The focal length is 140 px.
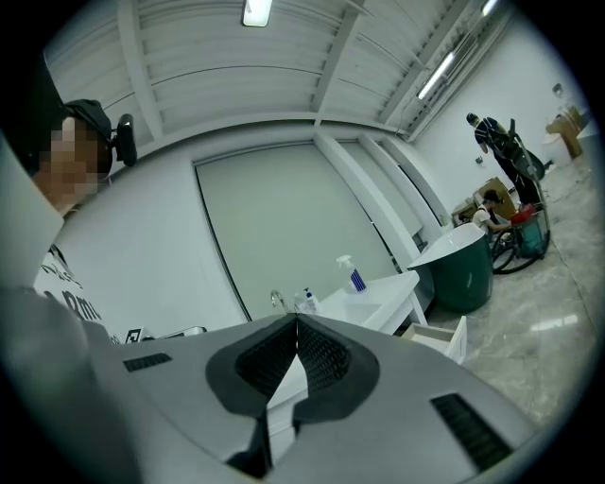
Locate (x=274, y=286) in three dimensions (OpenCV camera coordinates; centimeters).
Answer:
(-17.9, 31.5, 103.0)

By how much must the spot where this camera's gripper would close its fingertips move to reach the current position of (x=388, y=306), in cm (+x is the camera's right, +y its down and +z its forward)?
(32.7, 17.0, 33.2)

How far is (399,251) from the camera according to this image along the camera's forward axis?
138.3 centimetres

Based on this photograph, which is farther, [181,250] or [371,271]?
[371,271]

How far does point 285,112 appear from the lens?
1.328 meters

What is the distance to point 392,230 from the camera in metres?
1.376

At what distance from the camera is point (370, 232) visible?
1.491 m

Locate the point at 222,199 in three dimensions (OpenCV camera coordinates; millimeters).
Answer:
(-682, -402, 1162)

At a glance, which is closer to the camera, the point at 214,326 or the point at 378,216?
the point at 214,326

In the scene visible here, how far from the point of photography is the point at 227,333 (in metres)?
0.072

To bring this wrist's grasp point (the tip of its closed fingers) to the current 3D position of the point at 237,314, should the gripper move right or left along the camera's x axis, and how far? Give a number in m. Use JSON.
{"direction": "left", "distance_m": 0.350}

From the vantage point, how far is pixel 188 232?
826mm

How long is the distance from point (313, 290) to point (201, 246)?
0.868 meters

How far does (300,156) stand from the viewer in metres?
1.616

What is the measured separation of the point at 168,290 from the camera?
0.672 meters

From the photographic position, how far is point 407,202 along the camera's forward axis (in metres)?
1.913

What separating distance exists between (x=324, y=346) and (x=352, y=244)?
1.388 m

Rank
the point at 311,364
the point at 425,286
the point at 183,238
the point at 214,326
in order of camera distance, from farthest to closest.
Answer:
the point at 425,286, the point at 183,238, the point at 214,326, the point at 311,364

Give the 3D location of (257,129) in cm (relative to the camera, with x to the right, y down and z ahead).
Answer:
(-48.0, -134.1, 136.9)

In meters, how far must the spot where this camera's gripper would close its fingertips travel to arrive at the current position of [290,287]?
0.991

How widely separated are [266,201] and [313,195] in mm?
499

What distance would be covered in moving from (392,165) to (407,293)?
230.7 cm

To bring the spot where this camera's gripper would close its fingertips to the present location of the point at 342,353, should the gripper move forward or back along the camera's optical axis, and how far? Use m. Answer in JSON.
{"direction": "back", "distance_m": 0.047}

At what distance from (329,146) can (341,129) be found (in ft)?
2.161

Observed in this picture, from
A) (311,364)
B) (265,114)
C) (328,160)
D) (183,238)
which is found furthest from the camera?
(328,160)

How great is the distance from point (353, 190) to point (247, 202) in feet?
4.015

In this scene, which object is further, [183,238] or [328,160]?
[328,160]
